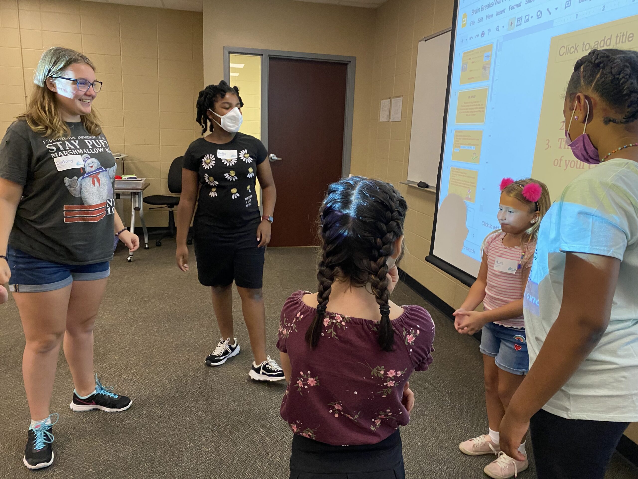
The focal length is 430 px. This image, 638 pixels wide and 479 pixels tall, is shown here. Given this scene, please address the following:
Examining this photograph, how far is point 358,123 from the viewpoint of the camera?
15.7ft

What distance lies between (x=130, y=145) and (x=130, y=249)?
3675 millimetres

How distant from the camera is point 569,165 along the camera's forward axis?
5.79 ft

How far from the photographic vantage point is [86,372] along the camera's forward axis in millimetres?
1896

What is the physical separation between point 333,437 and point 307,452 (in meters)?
0.08

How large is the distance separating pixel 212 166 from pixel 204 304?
1.54 m

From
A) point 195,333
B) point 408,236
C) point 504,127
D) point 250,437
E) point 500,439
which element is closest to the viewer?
point 500,439

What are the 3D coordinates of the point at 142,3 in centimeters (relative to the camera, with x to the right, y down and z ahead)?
(-191, -256, 467)

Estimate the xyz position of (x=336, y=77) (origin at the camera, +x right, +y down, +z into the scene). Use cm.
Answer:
(18, -175, 466)

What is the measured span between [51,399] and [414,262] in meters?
2.81

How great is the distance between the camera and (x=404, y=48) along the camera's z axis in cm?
391

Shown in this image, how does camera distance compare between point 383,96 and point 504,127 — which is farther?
point 383,96

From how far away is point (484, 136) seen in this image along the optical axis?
7.58ft

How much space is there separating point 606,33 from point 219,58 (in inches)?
142

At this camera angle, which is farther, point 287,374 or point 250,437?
point 250,437

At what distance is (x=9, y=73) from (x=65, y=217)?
4298 mm

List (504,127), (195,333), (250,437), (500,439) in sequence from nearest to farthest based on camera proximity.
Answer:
(500,439), (250,437), (504,127), (195,333)

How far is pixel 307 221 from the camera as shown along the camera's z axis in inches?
196

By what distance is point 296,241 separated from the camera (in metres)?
5.02

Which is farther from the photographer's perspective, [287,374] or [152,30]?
[152,30]

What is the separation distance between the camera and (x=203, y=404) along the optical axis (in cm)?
205

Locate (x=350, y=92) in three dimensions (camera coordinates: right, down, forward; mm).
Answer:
(347, -1600, 4695)

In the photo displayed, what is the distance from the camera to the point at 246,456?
5.65 feet
